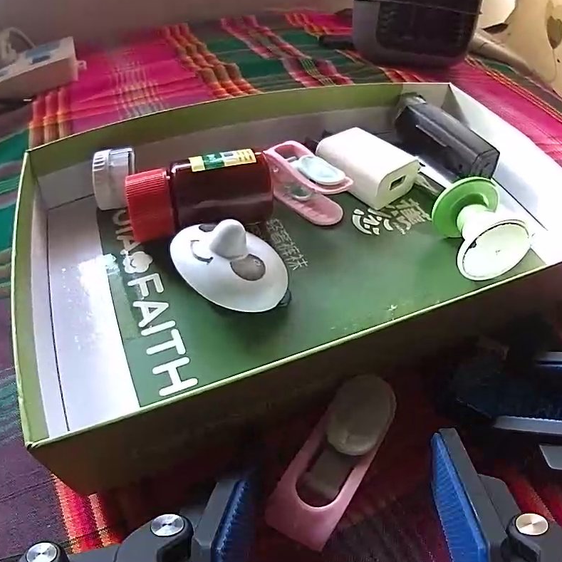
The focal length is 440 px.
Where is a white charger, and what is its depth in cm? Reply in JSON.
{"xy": [372, 179], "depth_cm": 18.5}
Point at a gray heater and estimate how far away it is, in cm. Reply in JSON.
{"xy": [418, 4], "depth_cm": 29.4}
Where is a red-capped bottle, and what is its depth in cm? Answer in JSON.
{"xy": [204, 193], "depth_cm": 15.1}
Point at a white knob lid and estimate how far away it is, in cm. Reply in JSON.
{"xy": [229, 268], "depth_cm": 13.4}
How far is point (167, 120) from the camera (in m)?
0.174
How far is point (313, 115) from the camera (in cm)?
21.2
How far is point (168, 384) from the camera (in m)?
0.129
